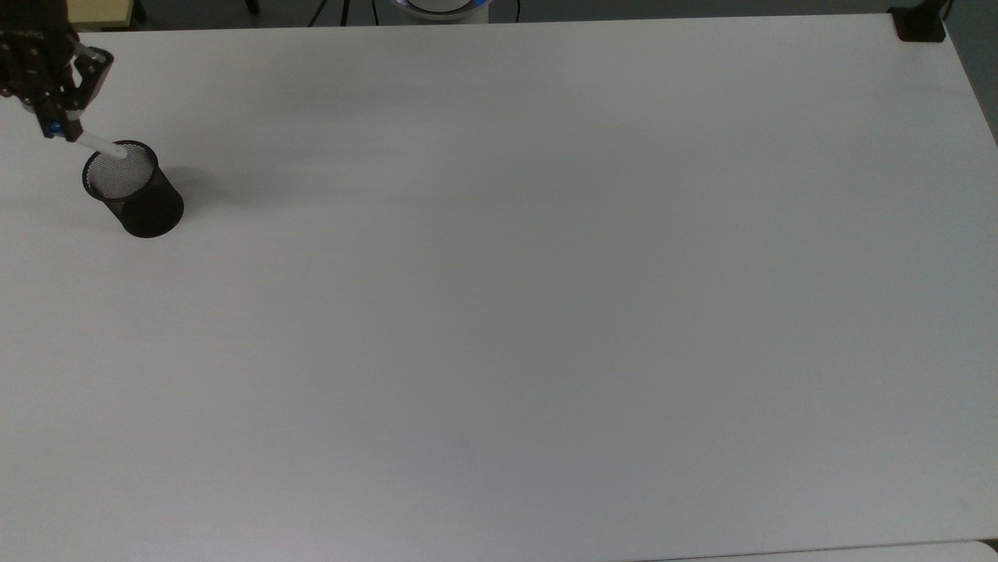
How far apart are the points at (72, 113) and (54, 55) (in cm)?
6.7
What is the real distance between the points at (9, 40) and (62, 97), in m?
0.060
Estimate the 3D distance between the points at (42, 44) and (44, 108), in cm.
8.1
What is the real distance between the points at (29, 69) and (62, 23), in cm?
6.3
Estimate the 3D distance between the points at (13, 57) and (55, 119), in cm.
8.4
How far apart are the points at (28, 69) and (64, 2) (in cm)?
7.5
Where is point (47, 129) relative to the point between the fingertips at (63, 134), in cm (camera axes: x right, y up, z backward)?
-0.7, 0.2, 1.4
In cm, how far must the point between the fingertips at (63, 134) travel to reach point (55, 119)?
1.5
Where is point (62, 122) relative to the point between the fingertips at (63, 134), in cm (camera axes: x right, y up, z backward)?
1.4, 0.6, 2.4
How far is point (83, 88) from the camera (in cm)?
63.5
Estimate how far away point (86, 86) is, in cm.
63.3
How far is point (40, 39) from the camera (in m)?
0.604
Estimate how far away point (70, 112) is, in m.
0.662
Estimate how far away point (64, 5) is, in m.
0.600
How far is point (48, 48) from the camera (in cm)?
60.9
